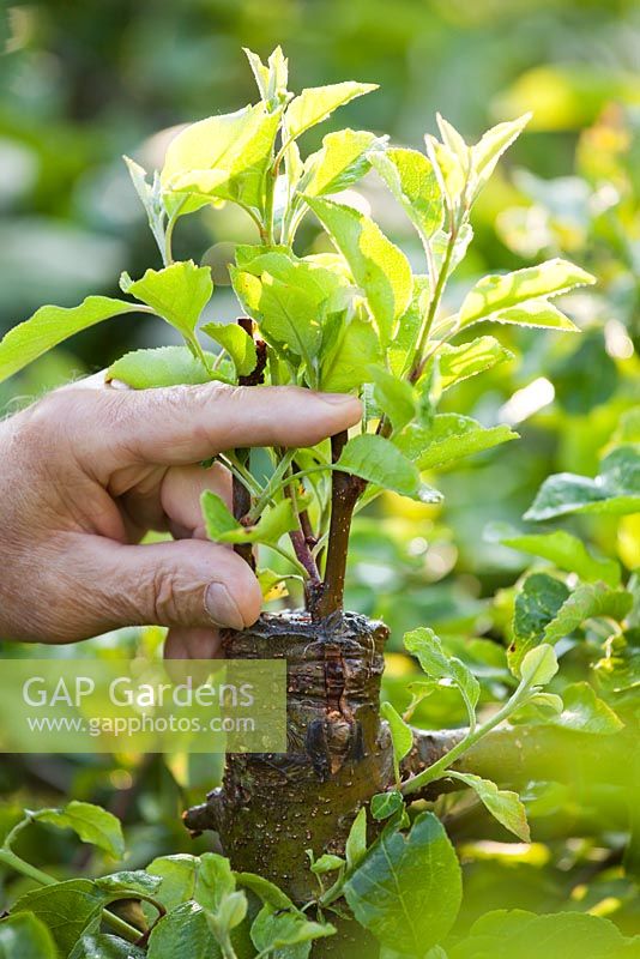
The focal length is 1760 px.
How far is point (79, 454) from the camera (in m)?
0.645
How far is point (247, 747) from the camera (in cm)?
59.8
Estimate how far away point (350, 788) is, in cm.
59.3
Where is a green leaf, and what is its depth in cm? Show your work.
Pixel: (369, 261)
Edge pixels: (330, 200), (400, 315)
Apparent size = √((400 - 330)² + (315 - 200)²) = 135 px
True size ≈ 4.3 cm
Distance = focal length × true size / apparent size = 1760 × 4.3 / 135 = 56.1 cm
